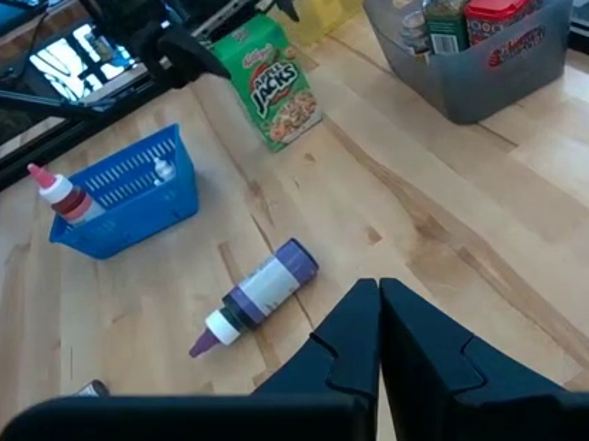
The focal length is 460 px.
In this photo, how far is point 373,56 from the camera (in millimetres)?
582

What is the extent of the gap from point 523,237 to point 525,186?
0.052 m

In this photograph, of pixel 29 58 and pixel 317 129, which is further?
pixel 29 58

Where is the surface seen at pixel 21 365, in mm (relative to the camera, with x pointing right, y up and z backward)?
(-264, -141, -474)

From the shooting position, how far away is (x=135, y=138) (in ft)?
2.328

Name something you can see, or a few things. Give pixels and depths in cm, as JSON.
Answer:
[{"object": "green cereal box", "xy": [268, 87], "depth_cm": 48.4}]

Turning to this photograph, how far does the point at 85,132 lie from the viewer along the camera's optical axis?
0.785m

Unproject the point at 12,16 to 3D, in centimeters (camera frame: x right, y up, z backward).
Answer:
(-102.5, 74.8, -180.2)

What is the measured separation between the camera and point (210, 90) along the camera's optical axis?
0.714 meters

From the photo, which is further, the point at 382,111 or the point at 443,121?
the point at 382,111

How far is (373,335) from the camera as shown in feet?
0.240

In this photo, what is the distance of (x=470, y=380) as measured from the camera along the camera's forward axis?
5.8cm

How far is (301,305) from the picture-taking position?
1.220 ft

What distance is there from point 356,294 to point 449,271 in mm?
261

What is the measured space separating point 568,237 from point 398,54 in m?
0.266

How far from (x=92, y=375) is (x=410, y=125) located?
37.9 cm

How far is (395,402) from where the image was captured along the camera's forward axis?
0.277 ft

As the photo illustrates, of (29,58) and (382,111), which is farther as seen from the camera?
(29,58)
